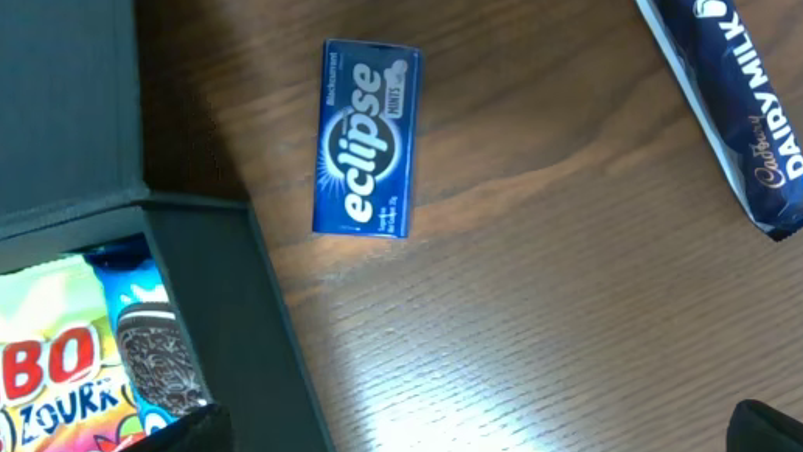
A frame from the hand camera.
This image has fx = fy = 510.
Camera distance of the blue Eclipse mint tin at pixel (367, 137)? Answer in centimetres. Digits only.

20.2

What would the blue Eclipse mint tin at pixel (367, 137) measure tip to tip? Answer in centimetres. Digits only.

7.7

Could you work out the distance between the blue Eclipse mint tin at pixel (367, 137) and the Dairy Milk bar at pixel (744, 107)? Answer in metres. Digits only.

0.157

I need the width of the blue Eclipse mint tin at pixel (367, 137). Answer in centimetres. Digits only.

3.7

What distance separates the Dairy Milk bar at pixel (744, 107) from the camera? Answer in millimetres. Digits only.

210

